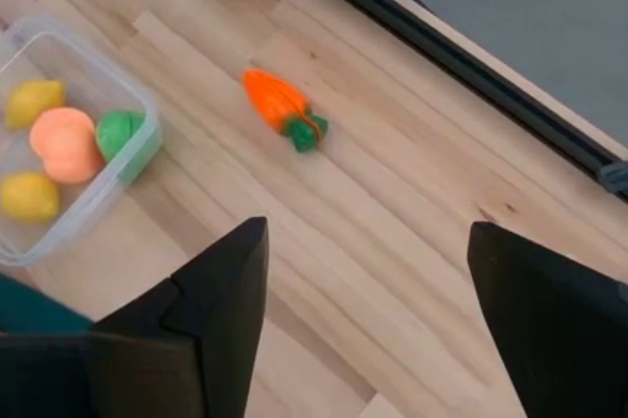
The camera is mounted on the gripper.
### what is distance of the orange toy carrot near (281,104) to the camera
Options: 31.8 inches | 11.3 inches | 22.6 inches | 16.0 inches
16.0 inches

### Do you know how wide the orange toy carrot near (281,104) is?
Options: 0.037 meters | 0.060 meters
0.037 meters

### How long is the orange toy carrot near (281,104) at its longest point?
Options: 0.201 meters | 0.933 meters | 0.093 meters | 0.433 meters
0.093 meters

